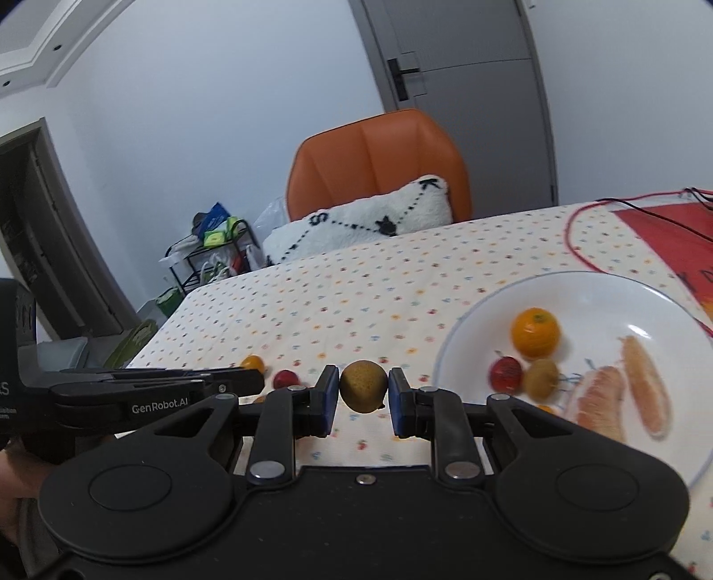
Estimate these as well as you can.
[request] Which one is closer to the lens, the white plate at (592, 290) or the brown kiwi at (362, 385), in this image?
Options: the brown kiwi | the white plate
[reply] the brown kiwi
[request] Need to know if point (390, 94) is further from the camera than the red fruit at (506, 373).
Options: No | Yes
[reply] Yes
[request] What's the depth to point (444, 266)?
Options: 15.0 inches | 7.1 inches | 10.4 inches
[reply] 15.0 inches
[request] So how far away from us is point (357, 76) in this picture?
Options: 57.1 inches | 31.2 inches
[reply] 57.1 inches
